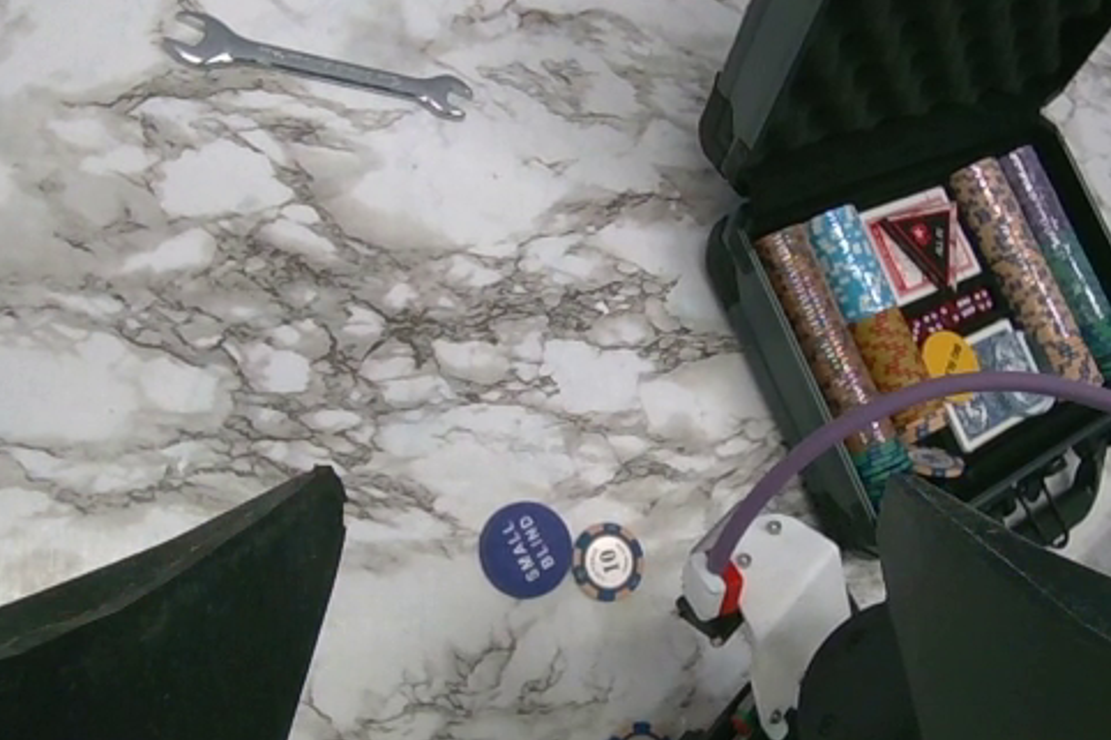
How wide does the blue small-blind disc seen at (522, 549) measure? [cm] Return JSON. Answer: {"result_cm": 4.8}
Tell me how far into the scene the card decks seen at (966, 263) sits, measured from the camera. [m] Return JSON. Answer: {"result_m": 0.614}
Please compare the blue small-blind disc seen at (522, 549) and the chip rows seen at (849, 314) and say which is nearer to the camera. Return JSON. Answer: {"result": "blue small-blind disc"}
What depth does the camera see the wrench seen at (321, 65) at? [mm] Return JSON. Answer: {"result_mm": 470}
